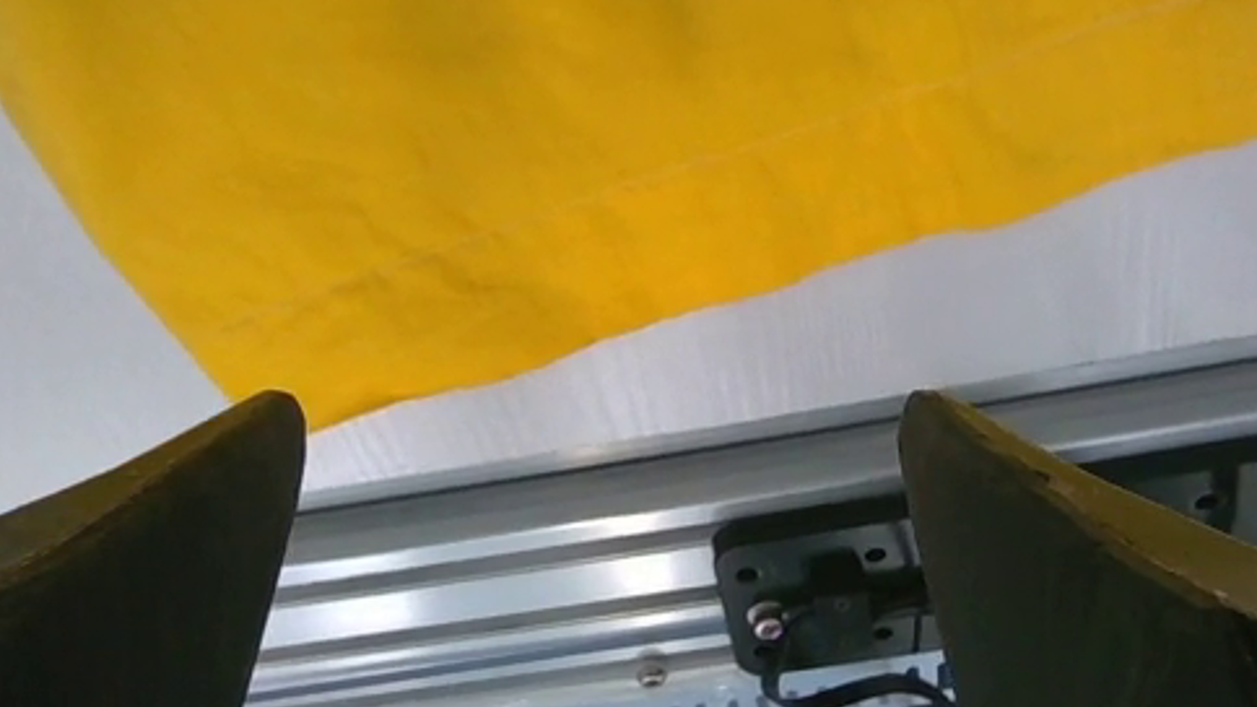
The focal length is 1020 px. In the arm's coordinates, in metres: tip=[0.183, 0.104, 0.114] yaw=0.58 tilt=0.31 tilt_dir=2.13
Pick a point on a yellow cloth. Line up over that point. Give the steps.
Yellow cloth: at (463, 6)
Going straight down, the gripper lands at: (600, 115)
Error right in the picture: about -0.029 m
Error up in the picture: about 0.026 m
Picture right, in the arm's axes = (cos(yaw), sin(yaw)) = (cos(0.58), sin(0.58)) = (0.836, 0.548)
Picture up, in the arm's axes = (-sin(yaw), cos(yaw)) = (-0.548, 0.836)
Move = error right * picture right + error up * picture up = -0.029 * (0.836, 0.548) + 0.026 * (-0.548, 0.836) = (-0.038, 0.006) m
Target = tip + move = (0.183, 0.104) + (-0.038, 0.006) = (0.145, 0.110) m
Distance to move = sqrt((-0.038)^2 + 0.006^2) = 0.038 m
Already lined up (within 0.02 m)? 0.038 >= 0.02, so no
